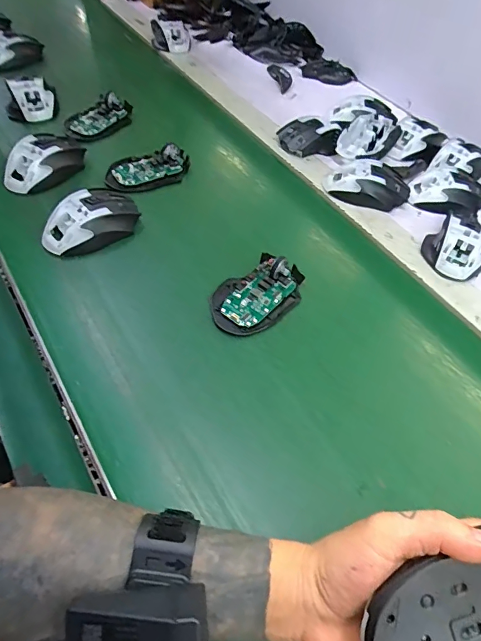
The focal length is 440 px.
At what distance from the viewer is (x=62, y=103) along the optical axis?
0.745m

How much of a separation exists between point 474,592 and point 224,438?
213 mm

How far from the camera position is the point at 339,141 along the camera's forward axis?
65.2 centimetres

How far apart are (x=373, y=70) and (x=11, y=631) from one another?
0.936 meters

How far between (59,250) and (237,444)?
294mm

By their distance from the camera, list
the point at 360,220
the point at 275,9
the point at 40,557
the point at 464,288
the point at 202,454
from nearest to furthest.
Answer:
1. the point at 40,557
2. the point at 202,454
3. the point at 464,288
4. the point at 360,220
5. the point at 275,9

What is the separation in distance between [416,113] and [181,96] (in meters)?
0.537

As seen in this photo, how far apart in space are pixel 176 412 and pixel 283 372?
0.369 ft

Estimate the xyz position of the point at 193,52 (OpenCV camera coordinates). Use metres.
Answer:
(-0.093, -0.529, 0.859)

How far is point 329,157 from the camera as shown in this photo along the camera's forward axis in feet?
2.184

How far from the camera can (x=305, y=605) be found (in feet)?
0.806

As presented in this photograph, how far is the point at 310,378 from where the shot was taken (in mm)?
437

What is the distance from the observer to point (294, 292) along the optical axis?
1.604ft

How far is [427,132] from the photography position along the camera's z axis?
0.675m

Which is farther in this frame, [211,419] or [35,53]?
[35,53]

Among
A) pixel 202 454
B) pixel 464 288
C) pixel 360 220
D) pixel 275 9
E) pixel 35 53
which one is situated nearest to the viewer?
pixel 202 454

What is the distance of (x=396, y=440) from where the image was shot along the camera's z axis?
0.400 m

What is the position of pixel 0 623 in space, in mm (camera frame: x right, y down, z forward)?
(-133, 168, 241)

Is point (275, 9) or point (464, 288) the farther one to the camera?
point (275, 9)

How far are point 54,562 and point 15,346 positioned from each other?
9.18 inches

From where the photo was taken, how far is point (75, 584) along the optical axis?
0.246 m

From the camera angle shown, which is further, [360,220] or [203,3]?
[203,3]

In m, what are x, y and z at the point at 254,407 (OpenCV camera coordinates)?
(0.013, 0.081, 0.406)
